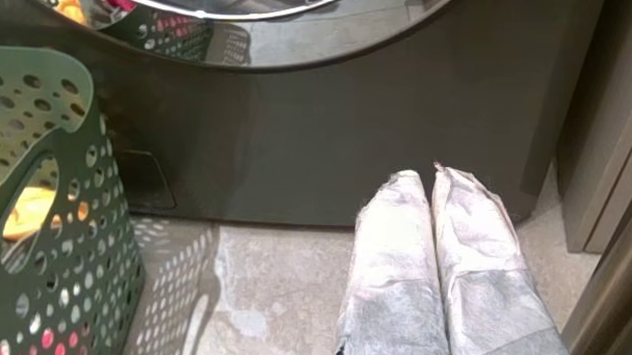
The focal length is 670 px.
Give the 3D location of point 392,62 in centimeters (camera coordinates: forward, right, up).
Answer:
(64.1, 7.4, 11.0)

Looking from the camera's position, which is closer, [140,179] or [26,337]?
[26,337]

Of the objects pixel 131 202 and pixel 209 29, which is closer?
pixel 209 29

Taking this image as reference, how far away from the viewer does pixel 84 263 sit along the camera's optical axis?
661 mm

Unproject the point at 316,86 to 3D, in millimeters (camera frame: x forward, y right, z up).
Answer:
(677, 2, 91)

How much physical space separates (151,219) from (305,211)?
0.728 feet

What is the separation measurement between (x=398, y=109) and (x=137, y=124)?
0.29 meters

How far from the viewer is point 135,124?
773 mm

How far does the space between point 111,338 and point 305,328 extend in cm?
22.2

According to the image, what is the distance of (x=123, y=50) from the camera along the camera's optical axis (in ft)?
2.20

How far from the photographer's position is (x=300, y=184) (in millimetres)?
819

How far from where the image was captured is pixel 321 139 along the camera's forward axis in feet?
2.44

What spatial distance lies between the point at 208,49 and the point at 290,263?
34.0cm

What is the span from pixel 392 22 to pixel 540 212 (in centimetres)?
42.6

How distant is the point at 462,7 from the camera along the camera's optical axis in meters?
0.59

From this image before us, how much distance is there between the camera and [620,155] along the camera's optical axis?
0.71m

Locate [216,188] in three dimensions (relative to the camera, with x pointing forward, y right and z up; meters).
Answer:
(0.847, -0.121, -0.013)

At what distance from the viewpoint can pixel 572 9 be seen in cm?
59.0

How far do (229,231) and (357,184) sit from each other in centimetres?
21.0

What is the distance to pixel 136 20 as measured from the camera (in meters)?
0.63
